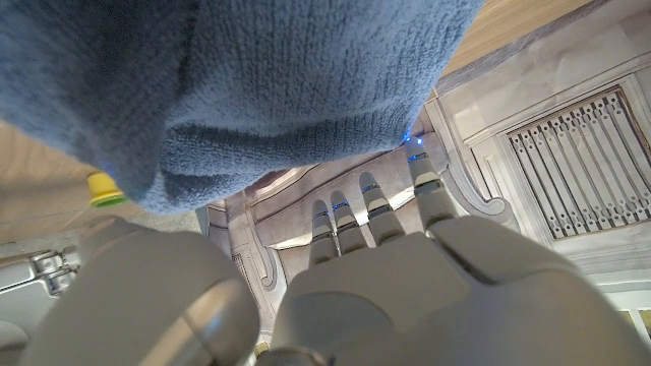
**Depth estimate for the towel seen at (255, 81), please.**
3.8 in

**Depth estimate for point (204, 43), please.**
3.3 in

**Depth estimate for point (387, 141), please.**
6.3 in

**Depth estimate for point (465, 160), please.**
16.7 in

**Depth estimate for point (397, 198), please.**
19.4 in

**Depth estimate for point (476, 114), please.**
16.1 in

